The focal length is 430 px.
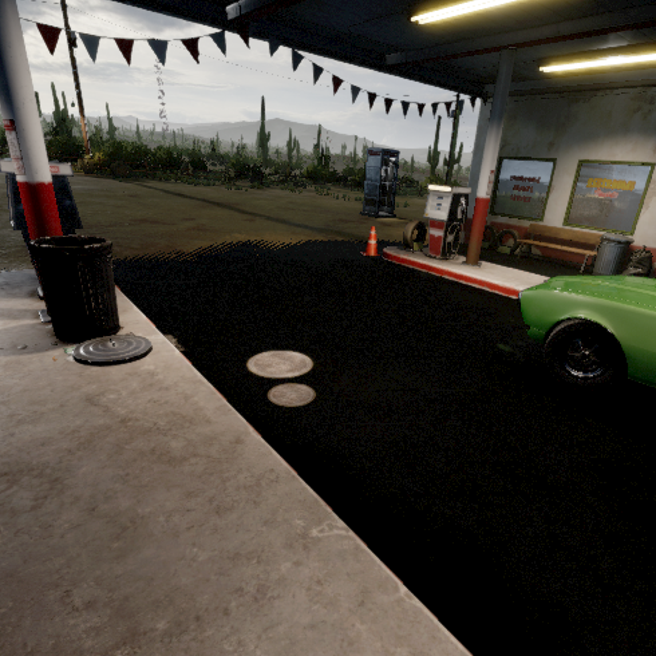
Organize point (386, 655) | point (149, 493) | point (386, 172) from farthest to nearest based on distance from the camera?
point (386, 172) > point (149, 493) > point (386, 655)

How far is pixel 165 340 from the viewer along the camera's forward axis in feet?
14.7

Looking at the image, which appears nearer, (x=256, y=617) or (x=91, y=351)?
(x=256, y=617)

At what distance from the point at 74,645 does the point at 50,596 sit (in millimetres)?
290

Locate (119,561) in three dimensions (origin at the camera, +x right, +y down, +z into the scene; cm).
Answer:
(-95, 108, 200)

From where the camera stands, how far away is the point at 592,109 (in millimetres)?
9979

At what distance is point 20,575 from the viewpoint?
6.34ft

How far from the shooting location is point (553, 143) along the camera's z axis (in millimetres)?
10833

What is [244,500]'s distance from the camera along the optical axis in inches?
93.5

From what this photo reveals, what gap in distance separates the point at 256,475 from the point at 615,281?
14.3ft

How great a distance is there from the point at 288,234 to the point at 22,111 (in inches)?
341

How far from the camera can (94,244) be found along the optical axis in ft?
13.6

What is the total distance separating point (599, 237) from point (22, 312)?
1133cm

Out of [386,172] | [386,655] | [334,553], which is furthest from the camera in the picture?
[386,172]

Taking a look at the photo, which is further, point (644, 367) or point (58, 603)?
point (644, 367)

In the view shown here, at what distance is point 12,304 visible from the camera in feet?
17.4

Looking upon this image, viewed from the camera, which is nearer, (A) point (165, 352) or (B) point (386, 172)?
(A) point (165, 352)

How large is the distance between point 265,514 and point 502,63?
8.78 m

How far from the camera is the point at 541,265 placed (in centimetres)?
1063

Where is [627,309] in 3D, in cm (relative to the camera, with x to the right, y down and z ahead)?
(275, -16, 371)

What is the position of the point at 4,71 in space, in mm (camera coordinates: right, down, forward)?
(-2778, -2202, 4144)

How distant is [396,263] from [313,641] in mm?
8814

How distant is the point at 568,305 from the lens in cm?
414
